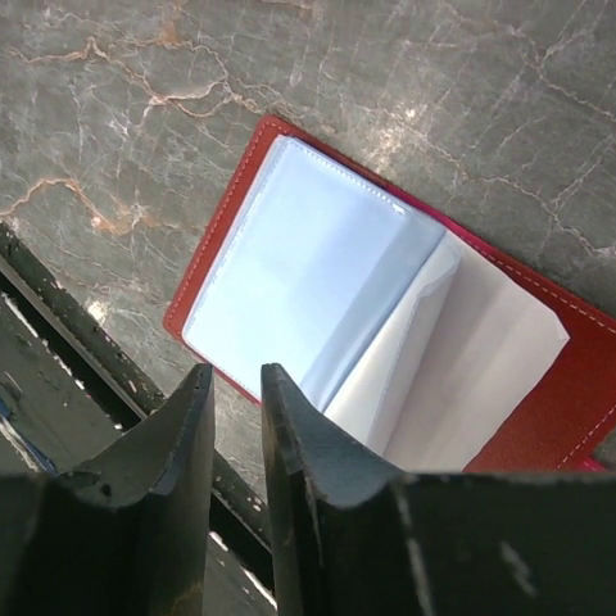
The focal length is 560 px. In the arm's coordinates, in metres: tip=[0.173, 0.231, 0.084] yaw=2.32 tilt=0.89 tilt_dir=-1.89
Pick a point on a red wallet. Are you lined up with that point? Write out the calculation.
Red wallet: at (610, 366)
Going straight down, the gripper lands at: (331, 336)
Gap right in the image ≈ 0.088 m
Gap up in the image ≈ -0.002 m
Image right, in the arm's axes = (cos(yaw), sin(yaw)) = (cos(2.32), sin(2.32)) = (-0.681, 0.732)
Image up, in the arm's axes = (-sin(yaw), cos(yaw)) = (-0.732, -0.681)
Move = gap right × image right + gap up × image up = 0.088 × (-0.681, 0.732) + (-0.002) × (-0.732, -0.681) = (-0.058, 0.066) m
New position = tip + move = (0.173, 0.231) + (-0.058, 0.066) = (0.115, 0.297) m
Distance to move = √((-0.058)² + 0.066²) = 0.088 m
Lined up (within 0.02 m)? 0.088 ≥ 0.02, so no
